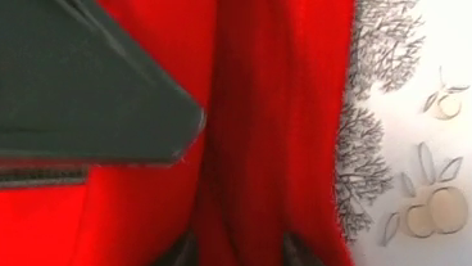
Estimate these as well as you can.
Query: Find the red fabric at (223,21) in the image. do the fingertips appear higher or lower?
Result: Lower
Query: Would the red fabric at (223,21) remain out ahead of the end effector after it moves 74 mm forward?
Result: Nope
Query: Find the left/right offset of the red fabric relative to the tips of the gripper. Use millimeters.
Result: Left 5 mm
